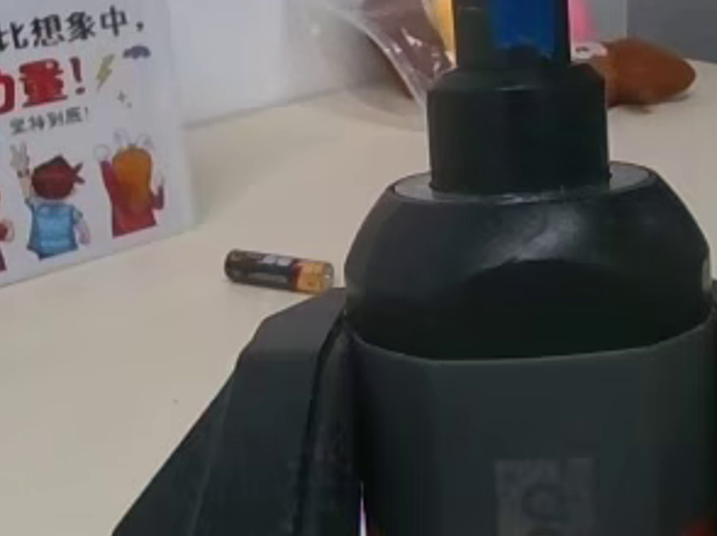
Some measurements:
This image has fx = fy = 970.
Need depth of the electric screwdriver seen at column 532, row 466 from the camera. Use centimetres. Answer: ~7.8 cm
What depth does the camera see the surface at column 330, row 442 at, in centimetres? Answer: ~7.6 cm
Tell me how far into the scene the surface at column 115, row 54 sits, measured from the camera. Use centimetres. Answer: ~44.7 cm
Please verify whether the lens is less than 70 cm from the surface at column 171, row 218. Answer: yes
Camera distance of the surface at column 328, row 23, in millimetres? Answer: ~682 mm
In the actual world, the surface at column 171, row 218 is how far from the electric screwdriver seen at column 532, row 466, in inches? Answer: ~16.8 in
